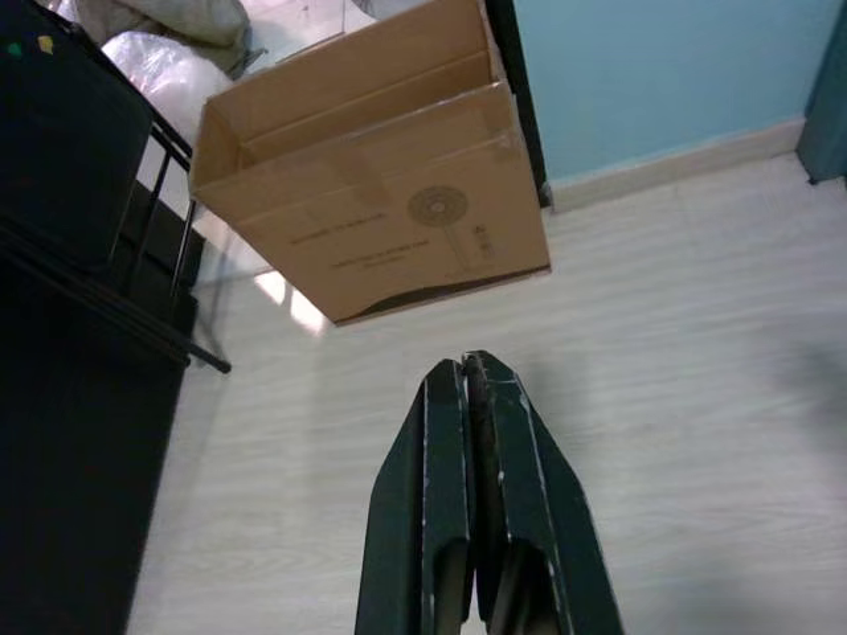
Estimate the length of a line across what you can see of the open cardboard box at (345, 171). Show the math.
Real size ≈ 44.5 cm
Endpoints: (207, 208), (521, 126)
Size in the image = √((521 - 207)² + (208 - 126)²) = 325 px
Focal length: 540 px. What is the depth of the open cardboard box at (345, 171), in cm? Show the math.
Depth = focal length · real size / size in the image = 540 · 44.5 / 325 = 73.9 cm
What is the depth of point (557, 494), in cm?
7.1
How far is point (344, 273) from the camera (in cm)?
89.5
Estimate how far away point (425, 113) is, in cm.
63.1
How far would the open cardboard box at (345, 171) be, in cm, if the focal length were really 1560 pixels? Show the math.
Depth = focal length · real size / size in the image = 1560 · 44.5 / 325 = 213.6 cm
